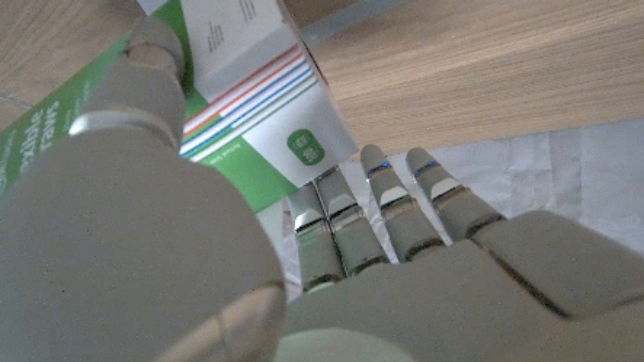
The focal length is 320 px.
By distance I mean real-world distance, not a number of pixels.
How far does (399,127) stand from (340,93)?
0.098 meters

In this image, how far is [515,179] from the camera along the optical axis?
0.387m

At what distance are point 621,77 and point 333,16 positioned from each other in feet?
0.834

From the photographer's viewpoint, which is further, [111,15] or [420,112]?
[420,112]

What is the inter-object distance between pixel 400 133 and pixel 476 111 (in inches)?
3.79

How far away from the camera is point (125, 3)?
26.2 cm

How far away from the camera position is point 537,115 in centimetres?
34.9

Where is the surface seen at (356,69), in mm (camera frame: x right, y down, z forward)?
(33, -97, 307)

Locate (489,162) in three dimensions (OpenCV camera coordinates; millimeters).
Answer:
(215, -22, 411)

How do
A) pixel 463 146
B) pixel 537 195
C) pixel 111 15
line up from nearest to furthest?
pixel 111 15
pixel 537 195
pixel 463 146

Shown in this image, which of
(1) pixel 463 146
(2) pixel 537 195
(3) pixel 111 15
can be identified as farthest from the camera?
(1) pixel 463 146

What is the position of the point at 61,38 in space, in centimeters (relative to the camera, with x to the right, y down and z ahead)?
(-24.5, -12.3, 31.3)

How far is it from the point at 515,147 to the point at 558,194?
7.2cm

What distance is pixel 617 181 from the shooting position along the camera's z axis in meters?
0.327

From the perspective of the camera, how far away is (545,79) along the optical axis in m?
0.289

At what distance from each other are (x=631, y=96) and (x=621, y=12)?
0.412 ft

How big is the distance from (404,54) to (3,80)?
1.563ft

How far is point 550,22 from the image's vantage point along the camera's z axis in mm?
231

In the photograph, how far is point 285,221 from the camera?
1.927 ft

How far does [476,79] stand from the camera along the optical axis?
0.300 meters

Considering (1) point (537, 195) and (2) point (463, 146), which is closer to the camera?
(1) point (537, 195)

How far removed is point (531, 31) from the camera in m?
0.240
